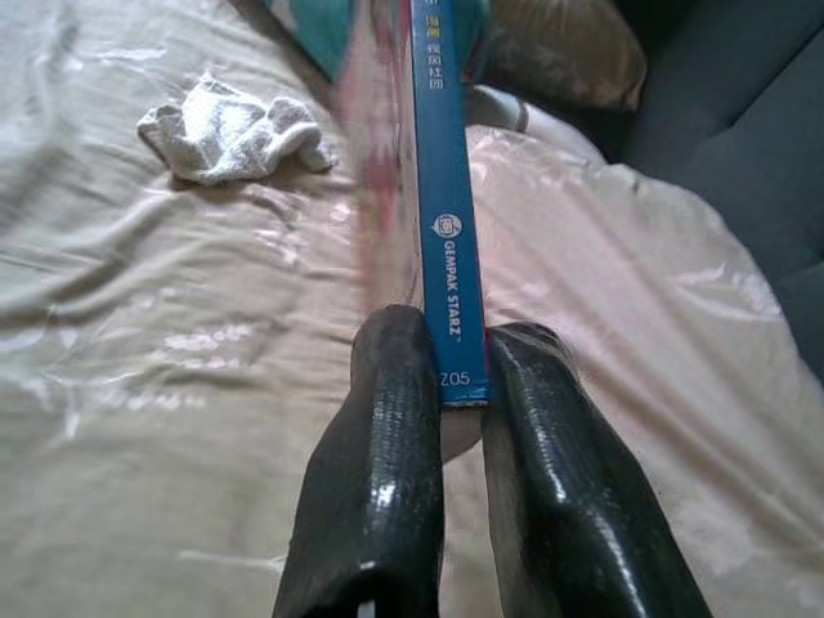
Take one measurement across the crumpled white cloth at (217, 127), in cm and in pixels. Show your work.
Actual size ≈ 17.8 cm
Endpoints: (140, 137), (314, 116)
Size in the image = sqrt((314 - 140)^2 + (137 - 116)^2) = 175 px
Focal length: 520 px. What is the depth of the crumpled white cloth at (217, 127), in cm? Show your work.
Distance from the camera = focal length * actual size / size in the image = 520 * 17.8 / 175 = 52.9 cm
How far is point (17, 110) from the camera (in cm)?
46.3
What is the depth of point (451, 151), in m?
0.10
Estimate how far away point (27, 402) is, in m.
0.33
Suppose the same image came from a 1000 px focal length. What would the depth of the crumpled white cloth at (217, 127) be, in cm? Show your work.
Distance from the camera = focal length * actual size / size in the image = 1000 * 17.8 / 175 = 101.7 cm
